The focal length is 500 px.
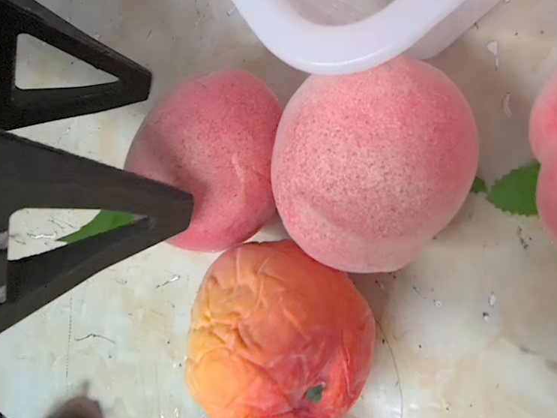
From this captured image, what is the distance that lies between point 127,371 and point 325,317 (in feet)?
0.502

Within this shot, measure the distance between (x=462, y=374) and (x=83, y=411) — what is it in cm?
21.0

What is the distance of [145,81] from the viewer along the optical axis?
268 mm

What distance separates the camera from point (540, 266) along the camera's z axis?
0.205 meters

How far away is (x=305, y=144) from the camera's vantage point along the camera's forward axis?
0.174 meters

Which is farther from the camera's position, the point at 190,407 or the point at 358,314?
the point at 190,407

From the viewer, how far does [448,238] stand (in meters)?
0.225

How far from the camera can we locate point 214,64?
0.993 ft

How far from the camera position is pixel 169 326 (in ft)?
0.961

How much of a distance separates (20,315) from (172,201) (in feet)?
0.198

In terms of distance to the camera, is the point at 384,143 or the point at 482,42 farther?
the point at 482,42

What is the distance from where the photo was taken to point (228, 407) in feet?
0.627

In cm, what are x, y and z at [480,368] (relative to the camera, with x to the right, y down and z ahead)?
(8.6, 6.1, 21.3)

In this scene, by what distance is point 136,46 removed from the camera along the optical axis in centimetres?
33.4

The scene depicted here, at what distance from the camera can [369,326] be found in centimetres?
20.5

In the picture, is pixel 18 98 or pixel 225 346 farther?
pixel 18 98

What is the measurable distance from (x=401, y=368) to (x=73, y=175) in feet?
0.505

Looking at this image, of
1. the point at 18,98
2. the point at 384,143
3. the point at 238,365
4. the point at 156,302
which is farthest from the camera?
the point at 156,302

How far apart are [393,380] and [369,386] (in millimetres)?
11

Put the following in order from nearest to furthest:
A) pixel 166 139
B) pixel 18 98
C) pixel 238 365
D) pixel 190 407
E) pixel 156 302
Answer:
pixel 238 365 → pixel 166 139 → pixel 18 98 → pixel 190 407 → pixel 156 302

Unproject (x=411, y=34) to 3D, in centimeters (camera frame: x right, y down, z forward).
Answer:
(3.8, -4.7, 13.6)

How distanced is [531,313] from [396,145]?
0.328 feet

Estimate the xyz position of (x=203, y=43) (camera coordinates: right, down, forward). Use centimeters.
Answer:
(-4.5, -9.6, 30.9)
